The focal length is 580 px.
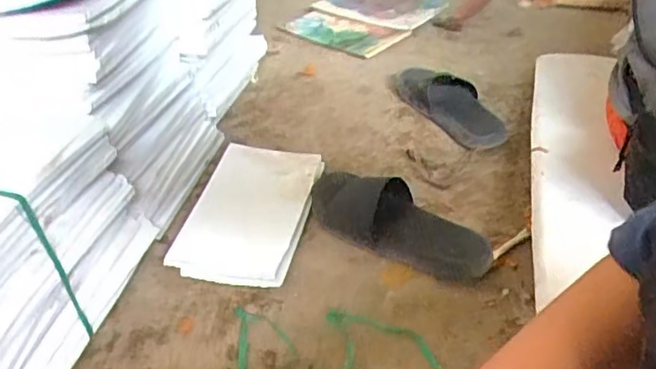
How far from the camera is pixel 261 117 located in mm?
1121

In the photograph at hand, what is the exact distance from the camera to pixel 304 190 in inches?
35.46

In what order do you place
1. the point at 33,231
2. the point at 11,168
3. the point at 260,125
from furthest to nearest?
1. the point at 260,125
2. the point at 11,168
3. the point at 33,231

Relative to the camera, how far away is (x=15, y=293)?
0.567 metres

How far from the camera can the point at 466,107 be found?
1.108 m

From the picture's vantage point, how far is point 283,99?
3.844 feet

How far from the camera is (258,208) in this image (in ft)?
2.764

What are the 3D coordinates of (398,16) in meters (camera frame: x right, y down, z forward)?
(0.186, -0.440, 1.530)

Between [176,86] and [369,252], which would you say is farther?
[176,86]

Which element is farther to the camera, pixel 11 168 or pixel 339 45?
pixel 339 45

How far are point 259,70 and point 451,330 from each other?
75.1 cm

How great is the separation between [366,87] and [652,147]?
60.1 centimetres

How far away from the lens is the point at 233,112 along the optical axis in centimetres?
113.7

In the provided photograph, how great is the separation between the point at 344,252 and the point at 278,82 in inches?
21.35

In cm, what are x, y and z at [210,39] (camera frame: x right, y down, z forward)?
(-20.5, -25.3, 101.9)

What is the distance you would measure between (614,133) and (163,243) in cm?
64.8

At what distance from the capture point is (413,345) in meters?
0.668

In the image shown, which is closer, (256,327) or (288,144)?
(256,327)

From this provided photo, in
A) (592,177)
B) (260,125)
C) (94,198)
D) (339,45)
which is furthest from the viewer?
(339,45)

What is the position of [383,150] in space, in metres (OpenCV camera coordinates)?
(0.096, -0.059, 1.021)

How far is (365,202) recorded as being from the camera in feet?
2.696

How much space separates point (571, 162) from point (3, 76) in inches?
30.84

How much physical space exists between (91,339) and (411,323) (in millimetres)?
383
